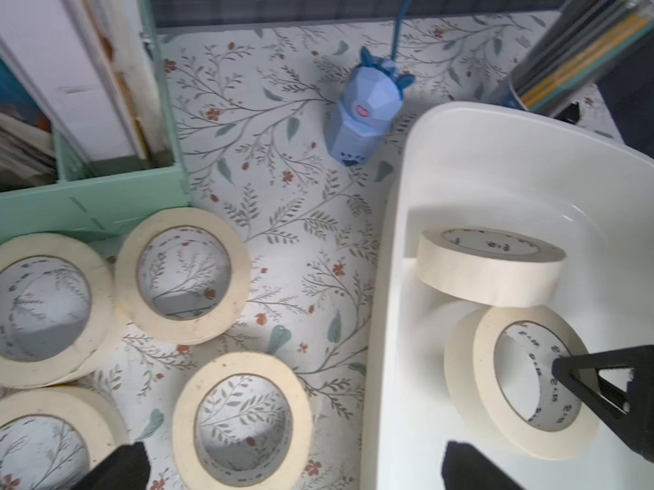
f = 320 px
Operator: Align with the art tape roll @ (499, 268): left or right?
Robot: right
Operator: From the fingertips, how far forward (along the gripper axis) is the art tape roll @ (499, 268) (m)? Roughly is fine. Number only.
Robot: 0.16
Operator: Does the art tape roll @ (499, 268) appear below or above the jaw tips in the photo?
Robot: above
